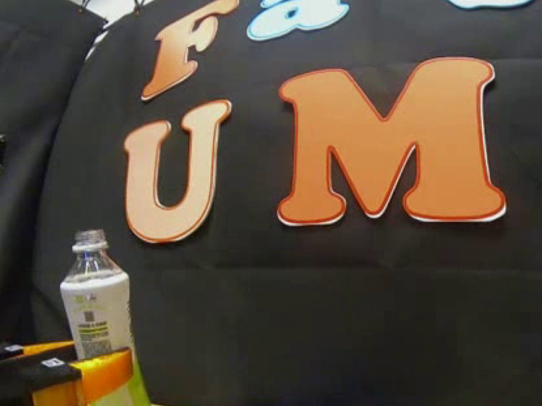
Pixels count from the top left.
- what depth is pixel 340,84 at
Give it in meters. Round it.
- ~0.71 m.
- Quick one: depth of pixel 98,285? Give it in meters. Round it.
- ~0.30 m.
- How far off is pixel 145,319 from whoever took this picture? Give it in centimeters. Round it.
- ~79 cm.
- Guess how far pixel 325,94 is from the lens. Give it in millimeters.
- ~714 mm.
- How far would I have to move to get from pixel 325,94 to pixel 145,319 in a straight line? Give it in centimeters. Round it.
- ~59 cm.
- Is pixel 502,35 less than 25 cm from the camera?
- No.
